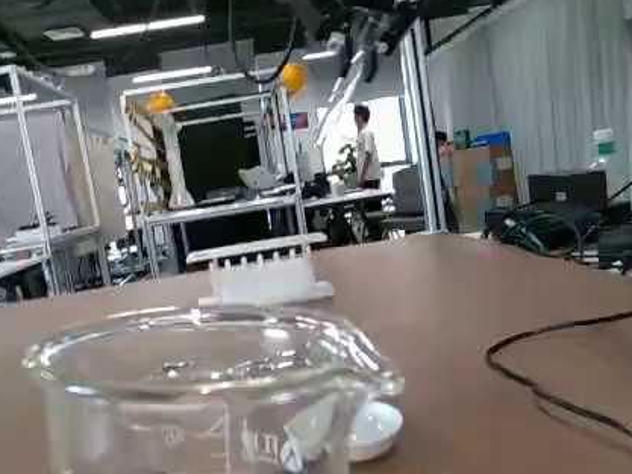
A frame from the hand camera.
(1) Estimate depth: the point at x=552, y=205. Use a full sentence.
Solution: The point at x=552, y=205 has a depth from the camera of 122.2 cm.
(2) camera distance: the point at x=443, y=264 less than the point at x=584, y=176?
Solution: yep
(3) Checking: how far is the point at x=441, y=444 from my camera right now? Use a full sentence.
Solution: In this image, the depth of the point at x=441, y=444 is roughly 41.3 cm.
